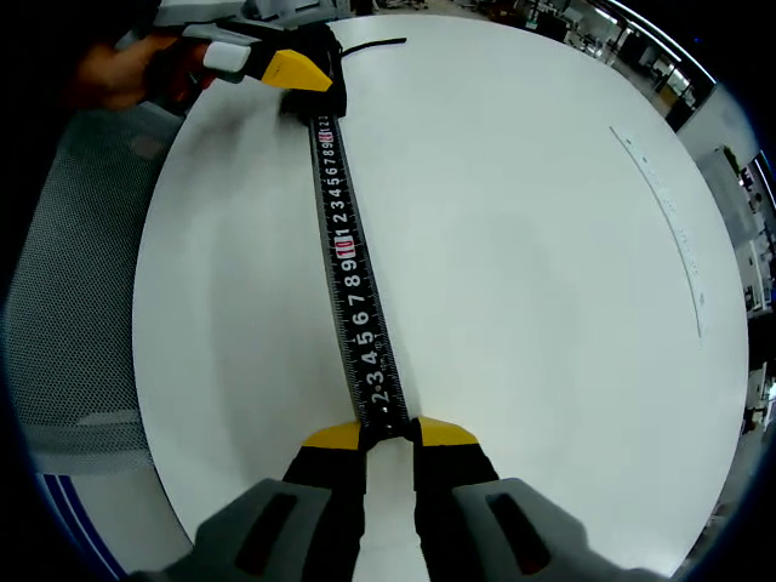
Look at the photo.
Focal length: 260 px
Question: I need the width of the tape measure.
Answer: roughly 2.2 centimetres

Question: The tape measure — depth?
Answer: roughly 11.7 centimetres

